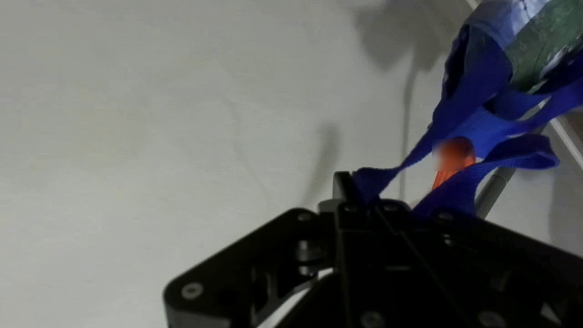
the spot at pixel x=216, y=52 camera depth (m):
0.589
camera range to the spot at pixel x=194, y=135 (m):
0.528
Distance (the spot at pixel x=194, y=135, the spot at pixel x=216, y=52) (m):
0.165
